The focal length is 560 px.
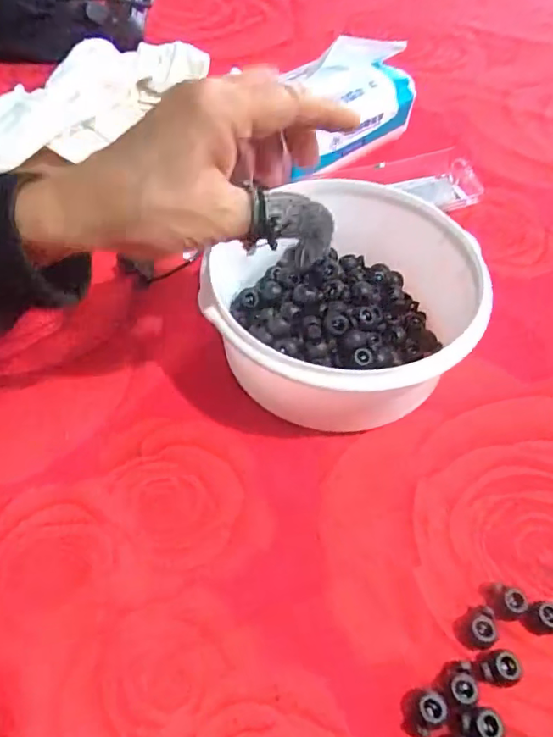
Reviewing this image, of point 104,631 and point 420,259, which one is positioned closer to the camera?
point 104,631

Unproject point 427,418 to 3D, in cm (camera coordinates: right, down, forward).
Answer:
(9.5, 3.1, 34.9)

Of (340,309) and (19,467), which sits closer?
(19,467)

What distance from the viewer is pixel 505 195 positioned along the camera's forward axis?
0.50 m

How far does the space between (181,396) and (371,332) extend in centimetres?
12.9

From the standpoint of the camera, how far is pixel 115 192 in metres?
0.23

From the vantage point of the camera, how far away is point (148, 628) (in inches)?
10.76

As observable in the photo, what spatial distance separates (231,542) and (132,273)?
0.705 feet

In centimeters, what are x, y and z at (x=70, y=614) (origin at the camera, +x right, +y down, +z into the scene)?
(-10.1, 12.2, 27.4)

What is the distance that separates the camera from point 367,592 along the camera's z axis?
11.33 inches

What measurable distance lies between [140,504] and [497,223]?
1.187ft

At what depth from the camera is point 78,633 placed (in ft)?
0.89

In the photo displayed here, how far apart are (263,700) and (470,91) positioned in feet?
1.99

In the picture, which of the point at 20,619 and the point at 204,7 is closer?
the point at 20,619

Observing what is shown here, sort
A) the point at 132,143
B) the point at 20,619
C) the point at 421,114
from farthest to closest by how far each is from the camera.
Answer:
the point at 421,114, the point at 20,619, the point at 132,143

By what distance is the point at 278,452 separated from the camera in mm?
334

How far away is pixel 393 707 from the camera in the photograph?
0.845 ft

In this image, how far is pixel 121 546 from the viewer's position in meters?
0.30

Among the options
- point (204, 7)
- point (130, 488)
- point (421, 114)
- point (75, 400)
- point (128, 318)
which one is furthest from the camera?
point (204, 7)

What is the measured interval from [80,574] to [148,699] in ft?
0.23

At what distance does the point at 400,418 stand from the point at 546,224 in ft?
0.83

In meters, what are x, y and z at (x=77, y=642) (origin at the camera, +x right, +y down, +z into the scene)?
(-0.096, 0.132, 0.267)

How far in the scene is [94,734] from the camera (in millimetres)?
246
